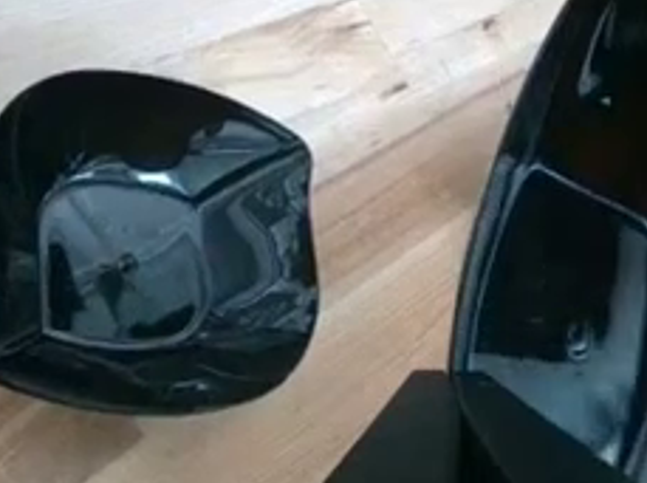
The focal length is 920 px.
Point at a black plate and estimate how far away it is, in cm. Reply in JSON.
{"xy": [148, 297], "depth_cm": 22.2}
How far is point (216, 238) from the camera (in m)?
0.235
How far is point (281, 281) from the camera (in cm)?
24.4
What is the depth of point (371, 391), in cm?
28.3
